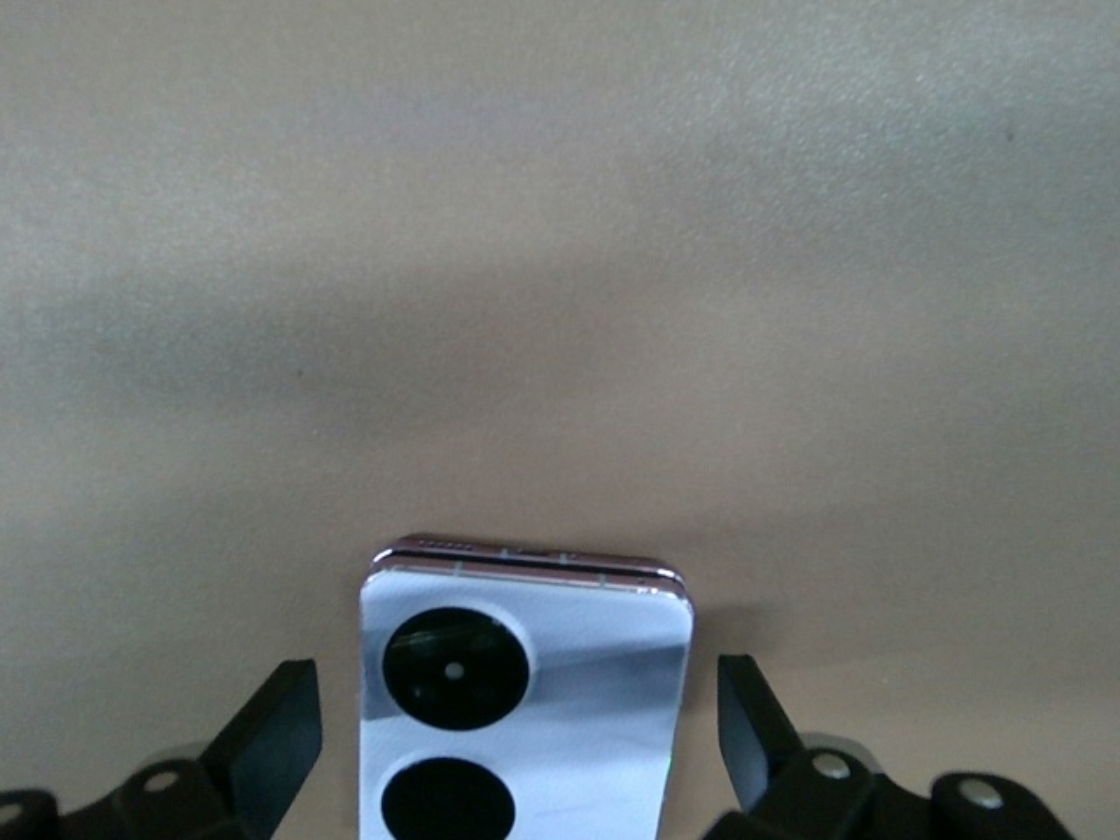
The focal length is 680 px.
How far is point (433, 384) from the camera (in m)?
0.143
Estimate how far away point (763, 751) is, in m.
0.115
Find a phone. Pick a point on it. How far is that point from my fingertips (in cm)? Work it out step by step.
Where the fingertips would meet: pixel (519, 669), depth ≈ 16.4 cm
Phone: pixel (522, 669), depth ≈ 14.0 cm
Ahead = object depth - fingertip depth = 14.0 - 16.4 = -2.4 cm
Right of the fingertips ≈ 0.2 cm
Down from the fingertips ≈ -0.9 cm
Distance = √(ahead² + right² + down²) = √((-2.4)² + 0.2² + (-0.9)²) = 2.6 cm
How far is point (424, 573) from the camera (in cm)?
13.7
